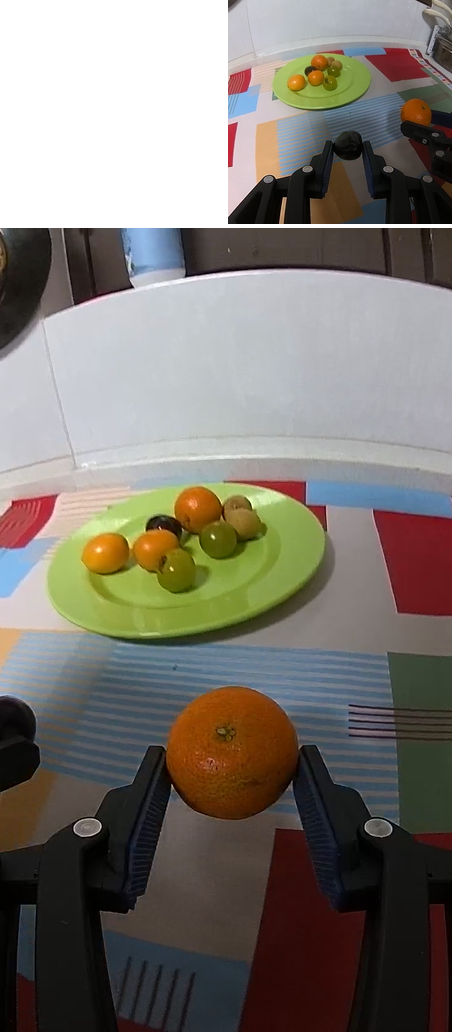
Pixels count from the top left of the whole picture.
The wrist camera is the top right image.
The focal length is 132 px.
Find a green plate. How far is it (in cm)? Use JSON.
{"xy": [349, 92], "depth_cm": 24.9}
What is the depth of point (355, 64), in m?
0.323
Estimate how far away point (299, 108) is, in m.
0.232
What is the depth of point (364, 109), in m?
0.241
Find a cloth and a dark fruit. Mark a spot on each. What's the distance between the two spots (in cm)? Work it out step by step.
Cloth: at (297, 137), depth ≈ 19.1 cm
Dark fruit: at (347, 145), depth ≈ 11.0 cm
Gap across the image ≈ 7.8 cm
Depth gap = 19.1 − 11.0 = 8.1 cm
Total distance = √(gap across the image² + depth gap²) = √(7.8² + 8.1²) = 11.2 cm
